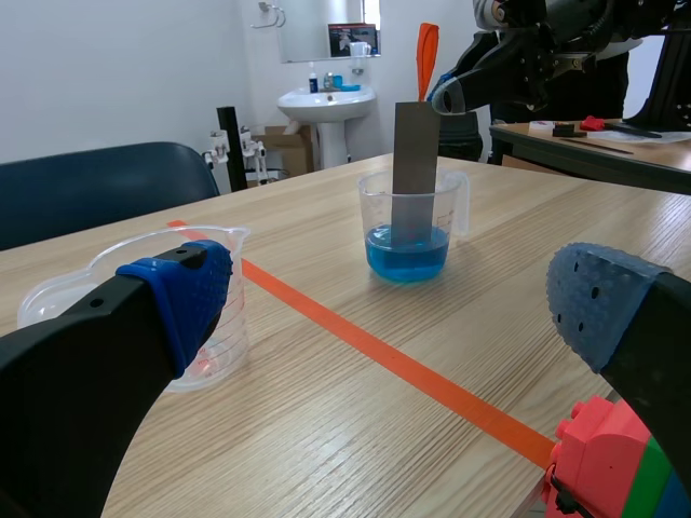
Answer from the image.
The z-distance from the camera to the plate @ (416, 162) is 37.2 centimeters.
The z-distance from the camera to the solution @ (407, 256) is 36.9 centimeters.
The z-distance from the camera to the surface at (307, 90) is 259.3 centimeters.
